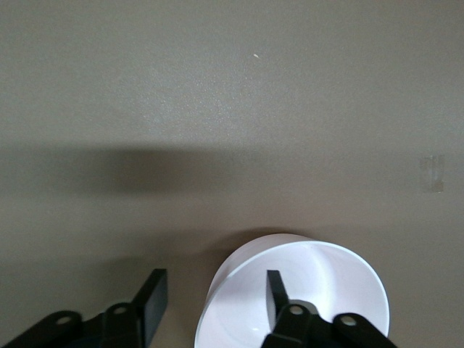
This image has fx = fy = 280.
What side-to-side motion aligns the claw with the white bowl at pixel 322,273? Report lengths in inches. right 3.0 inches
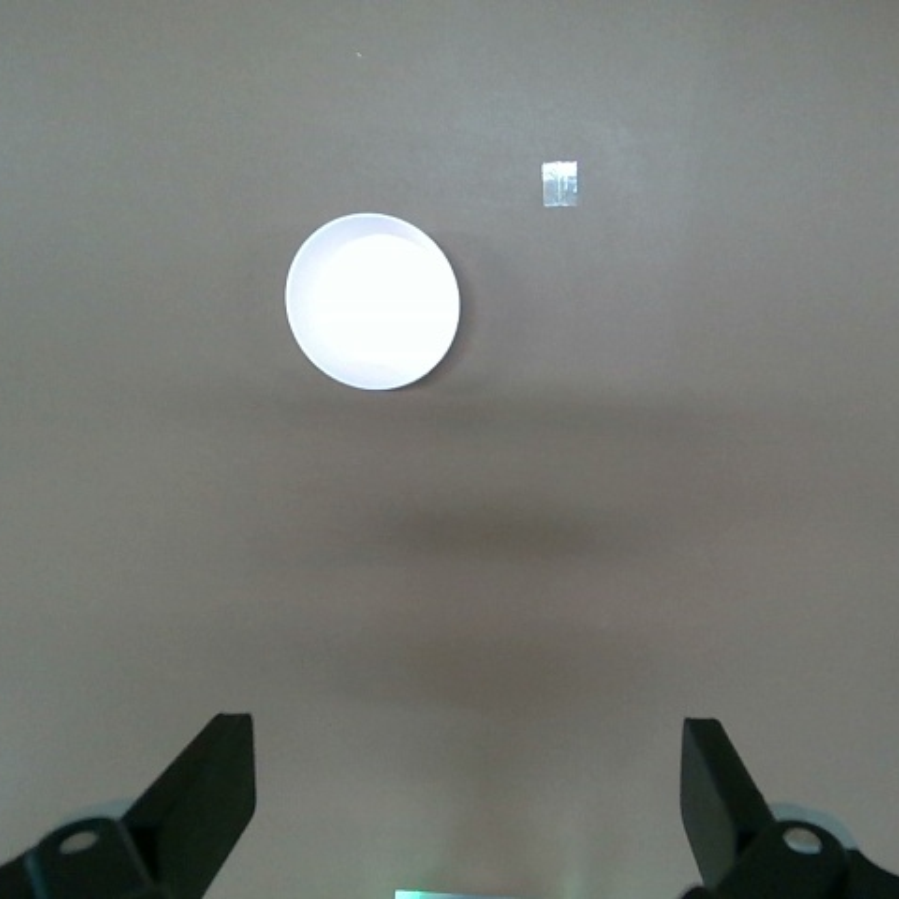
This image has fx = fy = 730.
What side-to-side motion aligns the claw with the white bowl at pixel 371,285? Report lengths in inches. left 3.8 inches
